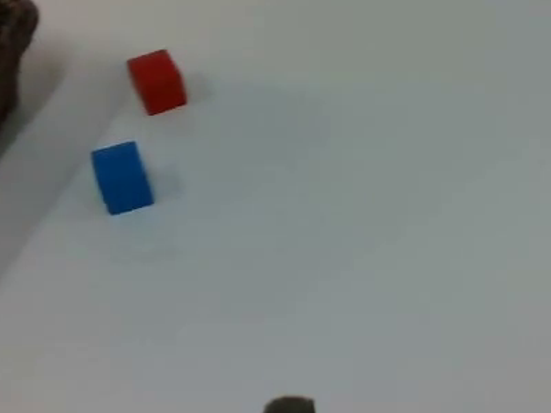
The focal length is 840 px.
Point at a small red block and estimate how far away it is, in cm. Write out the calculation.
Pixel: (154, 73)
Endpoints: (148, 54), (167, 108)
Apparent size = √((167 − 148)² + (108 − 54)²) = 57 px
Actual size ≈ 3.8 cm
Distance = focal length × actual size ÷ apparent size = 840 × 3.8 ÷ 57 = 56.0 cm
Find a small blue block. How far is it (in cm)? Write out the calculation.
Pixel: (121, 176)
Endpoints: (111, 146), (132, 209)
Apparent size = √((132 − 111)² + (209 − 146)²) = 66 px
Actual size ≈ 4.0 cm
Distance = focal length × actual size ÷ apparent size = 840 × 4.0 ÷ 66 = 50.9 cm
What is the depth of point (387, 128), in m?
0.562
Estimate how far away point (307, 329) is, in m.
0.459
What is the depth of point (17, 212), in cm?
52.0
